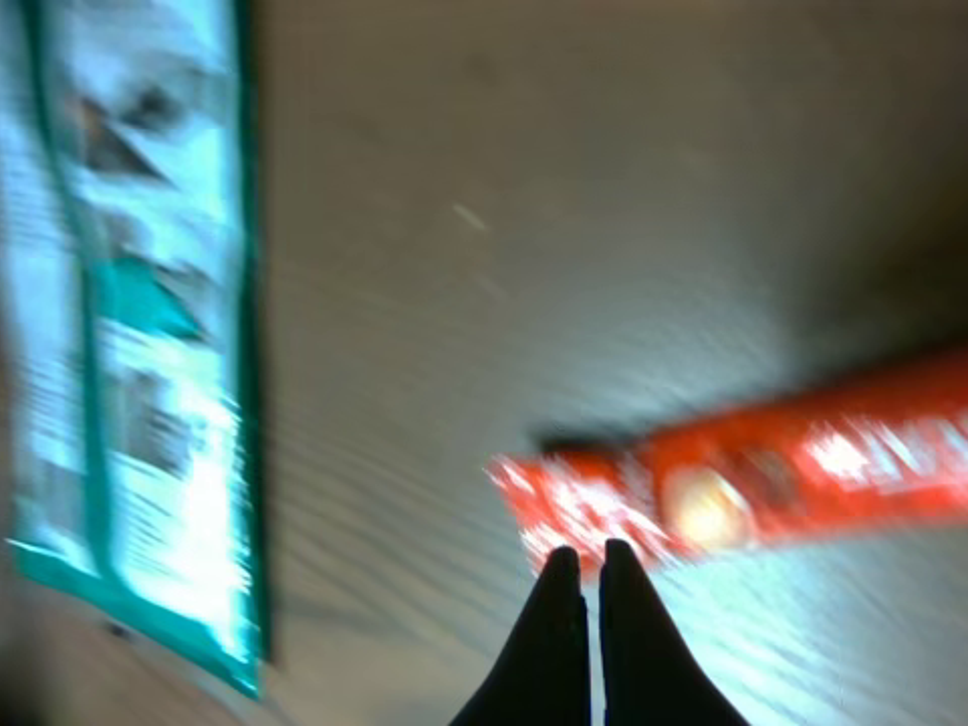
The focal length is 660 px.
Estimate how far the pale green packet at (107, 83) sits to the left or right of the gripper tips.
left 14.0 centimetres
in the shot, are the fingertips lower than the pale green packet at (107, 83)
yes
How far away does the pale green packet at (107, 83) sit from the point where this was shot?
19.3 centimetres
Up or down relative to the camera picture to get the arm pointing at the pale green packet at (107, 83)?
up
